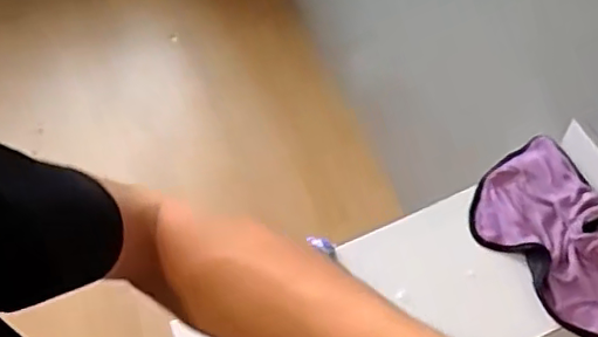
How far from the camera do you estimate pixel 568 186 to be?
0.750 meters

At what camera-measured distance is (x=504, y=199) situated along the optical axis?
0.751m

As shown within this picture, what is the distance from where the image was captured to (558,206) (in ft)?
2.439

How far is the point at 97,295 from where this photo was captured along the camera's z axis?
1349 mm

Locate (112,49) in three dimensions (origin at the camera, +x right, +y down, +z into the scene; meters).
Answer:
(-0.662, -0.424, 2.410)

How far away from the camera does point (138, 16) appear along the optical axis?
230.8 centimetres

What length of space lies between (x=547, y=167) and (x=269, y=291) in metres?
0.522

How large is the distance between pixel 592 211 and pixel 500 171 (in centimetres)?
10.7

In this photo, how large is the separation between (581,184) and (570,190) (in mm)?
13

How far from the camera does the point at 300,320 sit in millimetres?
335

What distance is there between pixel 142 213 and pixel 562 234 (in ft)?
1.649

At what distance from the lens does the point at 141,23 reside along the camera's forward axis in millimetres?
2316

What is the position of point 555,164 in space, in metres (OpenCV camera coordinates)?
(0.295, -0.005, 0.767)

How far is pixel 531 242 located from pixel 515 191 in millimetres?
73

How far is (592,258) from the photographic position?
2.303ft

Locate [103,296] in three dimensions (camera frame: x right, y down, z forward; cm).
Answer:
(-38.5, 25.2, 135.4)

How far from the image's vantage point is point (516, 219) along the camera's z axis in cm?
74.2
